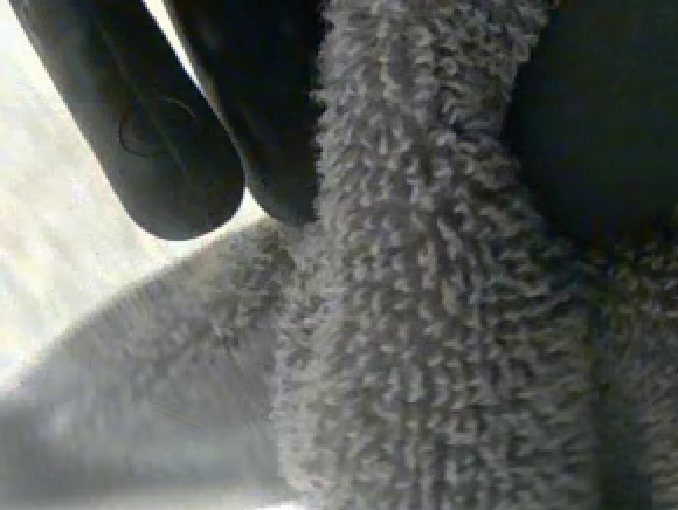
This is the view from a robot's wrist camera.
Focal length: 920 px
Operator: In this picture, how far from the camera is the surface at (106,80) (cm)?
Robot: I'd say 12.2 centimeters.
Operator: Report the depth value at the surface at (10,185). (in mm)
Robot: Maybe 587 millimeters.
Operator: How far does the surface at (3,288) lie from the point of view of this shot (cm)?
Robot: It's about 58.9 centimeters away.
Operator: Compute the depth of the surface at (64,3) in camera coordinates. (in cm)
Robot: Maybe 12.1 centimeters.
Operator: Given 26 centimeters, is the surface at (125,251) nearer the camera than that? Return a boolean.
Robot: false
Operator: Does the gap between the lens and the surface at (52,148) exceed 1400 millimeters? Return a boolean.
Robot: false
